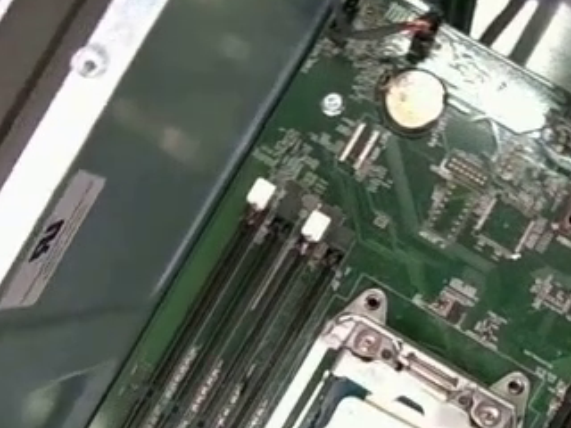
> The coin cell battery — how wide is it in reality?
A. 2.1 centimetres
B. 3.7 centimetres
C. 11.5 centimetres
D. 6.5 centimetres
A
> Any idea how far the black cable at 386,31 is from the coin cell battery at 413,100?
2.5 centimetres
